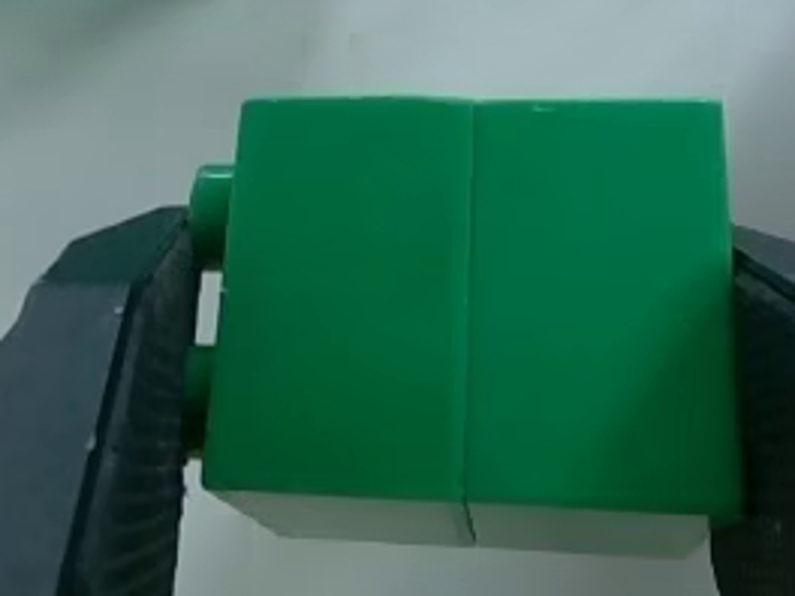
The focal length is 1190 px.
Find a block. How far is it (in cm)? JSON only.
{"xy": [344, 236], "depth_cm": 9.6}
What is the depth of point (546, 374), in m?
0.088
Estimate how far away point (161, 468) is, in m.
0.081
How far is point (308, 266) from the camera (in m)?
0.095
